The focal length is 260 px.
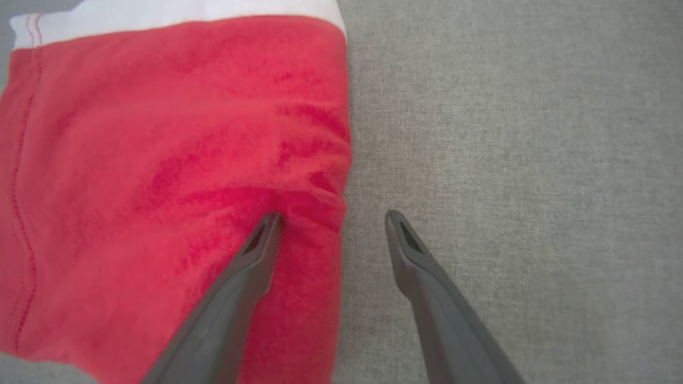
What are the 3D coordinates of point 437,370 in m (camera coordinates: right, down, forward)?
(0.024, 0.040, 0.064)

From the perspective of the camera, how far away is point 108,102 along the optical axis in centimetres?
11.1

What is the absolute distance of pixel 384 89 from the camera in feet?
0.411

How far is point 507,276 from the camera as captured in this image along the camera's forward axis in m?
0.103

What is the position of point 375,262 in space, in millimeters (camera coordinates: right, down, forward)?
(14, 22, 113)

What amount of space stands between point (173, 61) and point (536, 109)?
0.159m

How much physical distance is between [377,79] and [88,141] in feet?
0.439

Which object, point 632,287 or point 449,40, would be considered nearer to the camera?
point 632,287

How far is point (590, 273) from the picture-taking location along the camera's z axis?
0.321 feet

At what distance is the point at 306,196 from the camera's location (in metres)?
0.096

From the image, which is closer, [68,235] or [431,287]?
[431,287]

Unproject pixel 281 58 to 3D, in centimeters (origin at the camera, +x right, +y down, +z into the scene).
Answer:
(-2.6, -6.4, 10.8)

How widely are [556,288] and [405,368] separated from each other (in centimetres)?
6.8

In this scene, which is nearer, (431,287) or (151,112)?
(431,287)

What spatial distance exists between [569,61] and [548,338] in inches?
4.72

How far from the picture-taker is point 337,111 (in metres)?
0.104

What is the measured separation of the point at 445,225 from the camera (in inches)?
4.33

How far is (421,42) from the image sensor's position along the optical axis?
0.416 feet

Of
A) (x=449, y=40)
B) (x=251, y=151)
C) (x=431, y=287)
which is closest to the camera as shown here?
(x=431, y=287)

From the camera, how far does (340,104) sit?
0.347 ft

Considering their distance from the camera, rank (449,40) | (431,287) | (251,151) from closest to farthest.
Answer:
1. (431,287)
2. (251,151)
3. (449,40)

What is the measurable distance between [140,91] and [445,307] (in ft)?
0.477

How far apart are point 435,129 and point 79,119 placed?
0.160 m
